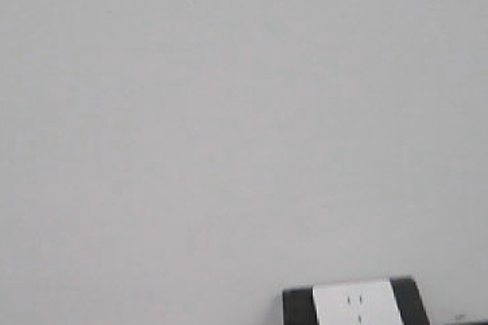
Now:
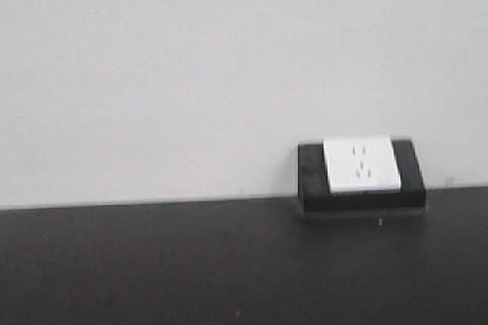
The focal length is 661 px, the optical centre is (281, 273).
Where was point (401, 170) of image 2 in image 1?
[406, 324]
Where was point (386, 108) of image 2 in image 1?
[383, 245]
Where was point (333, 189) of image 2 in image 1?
out of view
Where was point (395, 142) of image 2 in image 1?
[396, 284]
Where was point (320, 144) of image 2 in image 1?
[308, 291]
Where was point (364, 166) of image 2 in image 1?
[363, 320]
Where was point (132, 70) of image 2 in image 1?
[84, 223]
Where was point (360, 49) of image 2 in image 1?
[350, 184]
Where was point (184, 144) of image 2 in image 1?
[150, 299]
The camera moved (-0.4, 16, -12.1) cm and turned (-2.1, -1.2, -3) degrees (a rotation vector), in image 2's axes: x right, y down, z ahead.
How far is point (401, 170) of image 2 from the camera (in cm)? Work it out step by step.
Same point in image 1: (406, 324)
Lens distortion: small
With the camera's turn undone = (406, 324) rotated by (2.1, 1.2, 3) degrees = (418, 307)
Shift in y = 307 − 170 = 137 px
Pixels from centre = 307 − 273 = 34 px
Depth = (focal length × move down − pixels from centre × move ahead) ÷ shift = (661 × 16 − 34 × (-12.1)) ÷ 137 = (10576 − (-411.4)) ÷ 137 = 10987.4 ÷ 137 = 80.2 cm
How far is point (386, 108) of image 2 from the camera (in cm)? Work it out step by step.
Same point in image 1: (383, 245)
Lens distortion: small
With the camera's turn undone = (383, 245) rotated by (2.1, 1.2, 3) degrees = (399, 226)
Shift in y = 226 − 108 = 118 px
Pixels from centre = 226 − 273 = -47 px
Depth = (focal length × move down − pixels from centre × move ahead) ÷ shift = (661 × 16 − (-47) × (-12.1)) ÷ 118 = (10576 − 568.7) ÷ 118 = 10007.3 ÷ 118 = 84.8 cm
